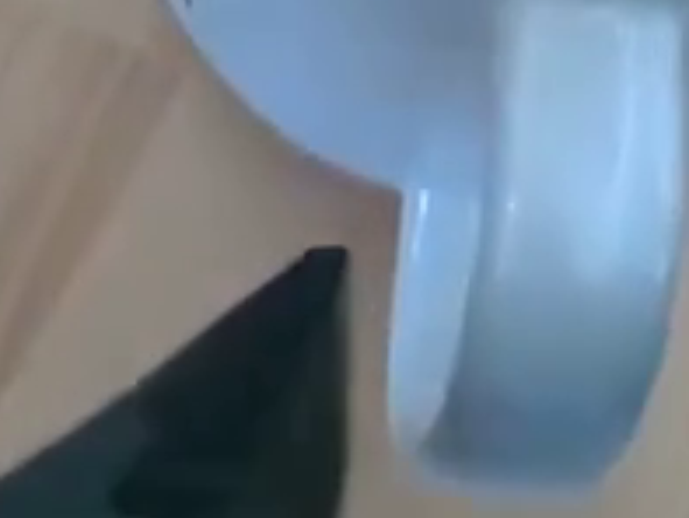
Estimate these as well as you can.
1. From the camera, how far is the white handle near (x=529, y=239)? Round it.
Approximately 3 in
2. Give me the depth of the point at (x=29, y=320). Round it.
Approximately 6 in
3. Could you estimate how far the point at (x=557, y=173) is from the camera? Round it.
Approximately 3 in
4. What depth would a depth sensor at the camera report for the point at (x=120, y=309)? Round it.
Approximately 6 in
5. What depth does the camera see the point at (x=550, y=159) at? Round it.
Approximately 3 in
6. Tell me the distance between the point at (x=29, y=320) and the white handle near (x=529, y=239). Round it.
Approximately 4 in
